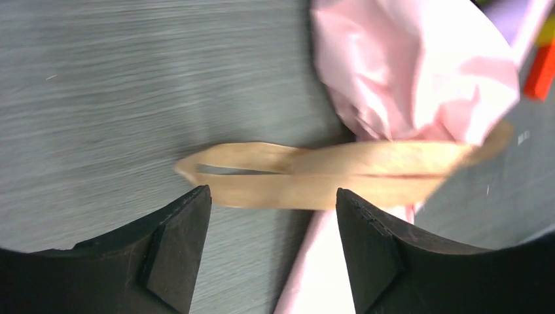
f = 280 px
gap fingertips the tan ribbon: 11.6cm
